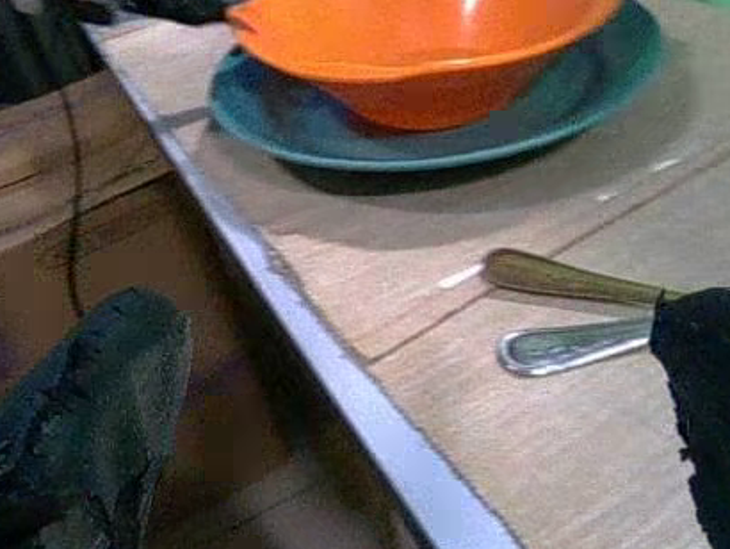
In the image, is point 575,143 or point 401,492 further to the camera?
point 575,143

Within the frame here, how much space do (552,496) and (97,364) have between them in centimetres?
16.4

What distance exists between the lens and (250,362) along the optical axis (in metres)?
0.913

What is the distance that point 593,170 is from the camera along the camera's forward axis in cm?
31.9

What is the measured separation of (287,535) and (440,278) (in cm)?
72.6

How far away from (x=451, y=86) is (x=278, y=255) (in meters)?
0.103

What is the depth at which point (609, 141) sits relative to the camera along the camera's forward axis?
0.333 metres

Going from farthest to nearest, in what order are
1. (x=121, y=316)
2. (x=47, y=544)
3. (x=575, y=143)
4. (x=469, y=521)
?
(x=575, y=143), (x=469, y=521), (x=121, y=316), (x=47, y=544)

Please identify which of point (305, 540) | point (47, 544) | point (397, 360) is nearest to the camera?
point (47, 544)

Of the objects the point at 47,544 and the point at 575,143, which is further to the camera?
the point at 575,143

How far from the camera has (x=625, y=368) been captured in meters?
0.238

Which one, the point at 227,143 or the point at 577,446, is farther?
the point at 227,143

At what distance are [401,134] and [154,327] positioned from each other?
0.281 metres

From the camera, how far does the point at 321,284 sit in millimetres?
294

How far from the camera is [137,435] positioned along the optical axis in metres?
0.082

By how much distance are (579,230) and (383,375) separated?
103 millimetres

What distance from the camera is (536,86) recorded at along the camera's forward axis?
0.367m

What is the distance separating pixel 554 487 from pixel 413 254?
11.7cm

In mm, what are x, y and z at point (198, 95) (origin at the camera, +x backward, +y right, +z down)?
(-455, -106, -114)

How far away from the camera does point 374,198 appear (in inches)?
13.03

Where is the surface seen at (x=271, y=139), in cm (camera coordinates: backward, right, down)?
(-34.8, -4.5, -6.5)

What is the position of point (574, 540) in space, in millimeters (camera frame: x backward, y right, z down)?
(-199, 57, 73)

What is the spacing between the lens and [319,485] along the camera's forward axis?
96.2cm
